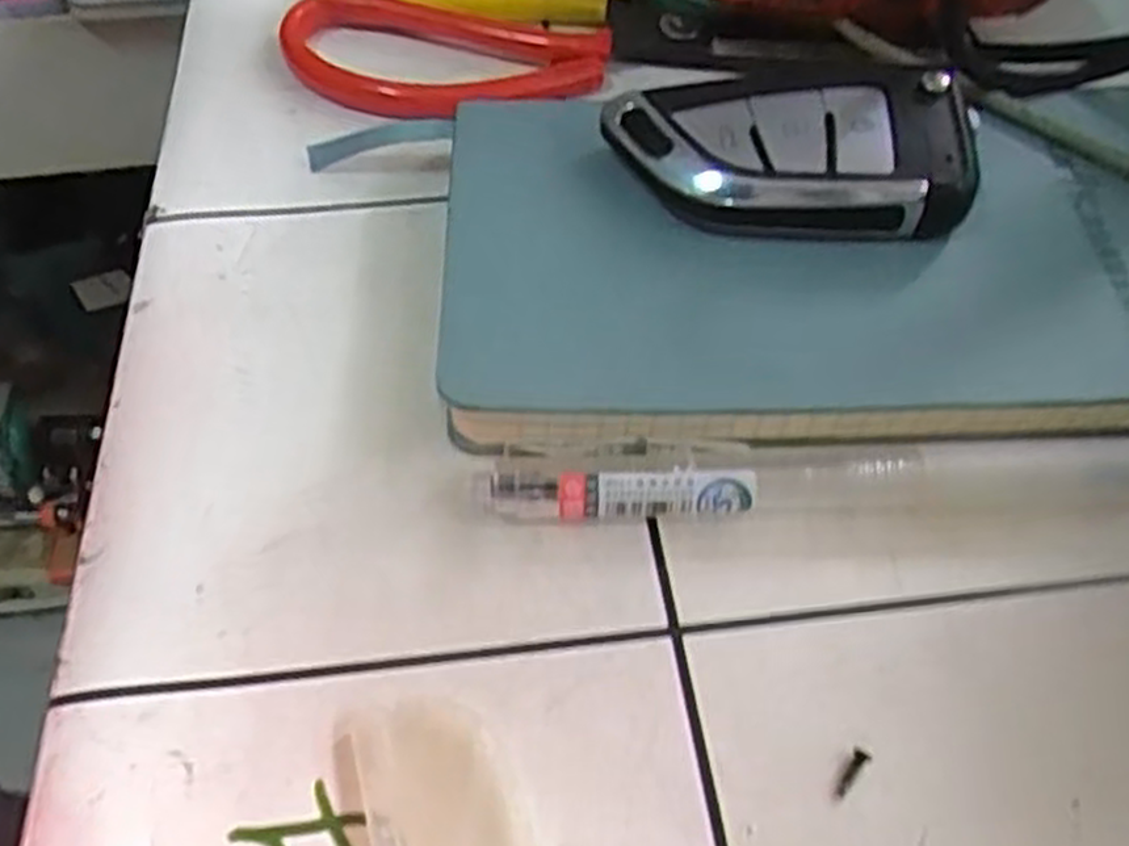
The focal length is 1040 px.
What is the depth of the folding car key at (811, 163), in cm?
21.7
